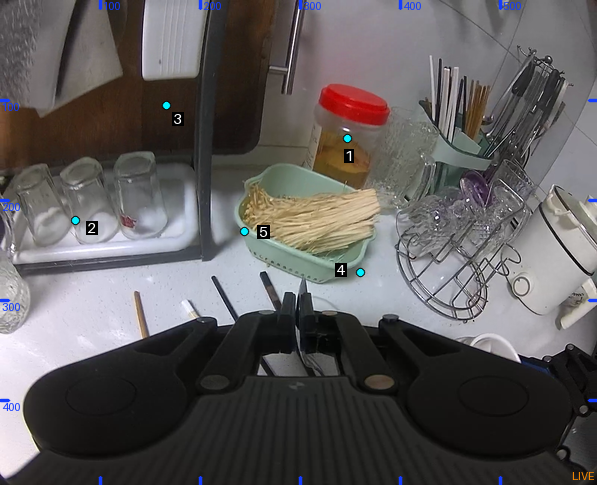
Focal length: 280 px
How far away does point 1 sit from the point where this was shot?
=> 0.339 m
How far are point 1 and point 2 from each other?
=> 0.355 m
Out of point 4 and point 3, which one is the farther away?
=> Point 4
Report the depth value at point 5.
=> 0.272 m
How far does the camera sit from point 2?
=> 0.258 m
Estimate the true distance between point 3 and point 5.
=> 0.164 m
